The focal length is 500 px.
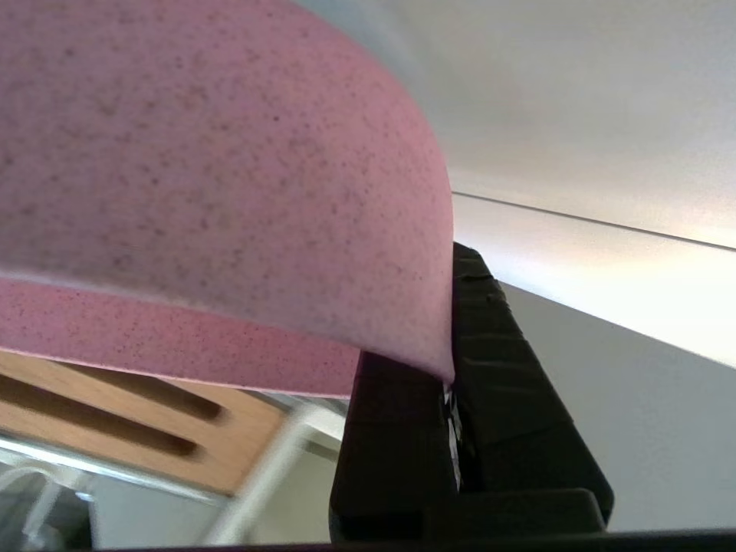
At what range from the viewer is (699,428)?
196 millimetres

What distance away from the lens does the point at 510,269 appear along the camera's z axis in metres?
0.489

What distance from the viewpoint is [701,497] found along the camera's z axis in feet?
0.600

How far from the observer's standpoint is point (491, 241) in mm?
451

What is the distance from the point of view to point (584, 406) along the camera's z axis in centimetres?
23.0

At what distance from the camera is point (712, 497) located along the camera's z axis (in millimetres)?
180
